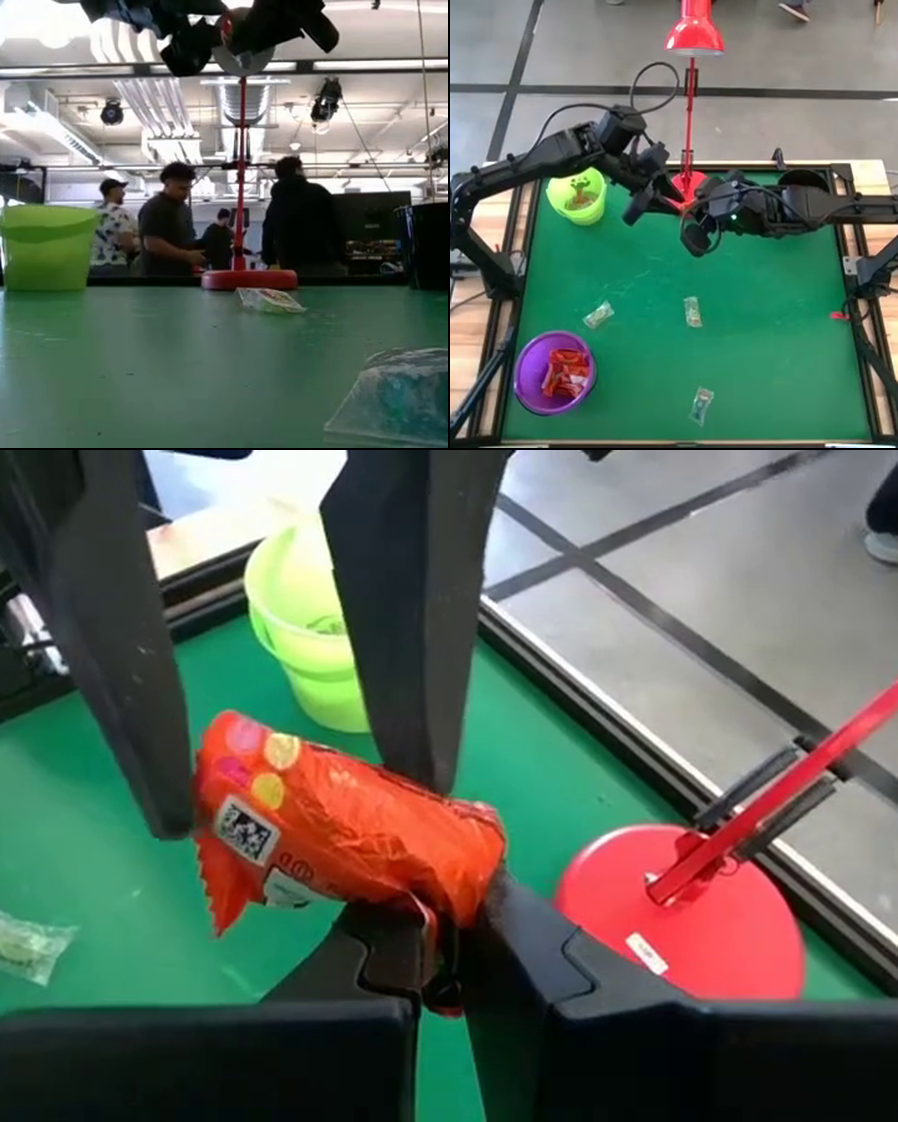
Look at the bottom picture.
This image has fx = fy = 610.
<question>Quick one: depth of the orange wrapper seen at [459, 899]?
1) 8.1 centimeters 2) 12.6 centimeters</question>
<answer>1</answer>
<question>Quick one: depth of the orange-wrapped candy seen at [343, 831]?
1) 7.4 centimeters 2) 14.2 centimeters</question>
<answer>1</answer>
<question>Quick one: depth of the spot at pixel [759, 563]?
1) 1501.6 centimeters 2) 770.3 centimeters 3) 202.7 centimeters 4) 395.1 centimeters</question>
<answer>3</answer>
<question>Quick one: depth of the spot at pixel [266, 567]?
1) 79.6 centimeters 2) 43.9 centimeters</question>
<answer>2</answer>
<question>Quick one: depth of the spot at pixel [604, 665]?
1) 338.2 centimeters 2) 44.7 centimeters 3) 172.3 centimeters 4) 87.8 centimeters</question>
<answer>3</answer>
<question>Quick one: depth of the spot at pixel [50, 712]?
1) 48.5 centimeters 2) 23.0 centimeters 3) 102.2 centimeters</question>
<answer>1</answer>
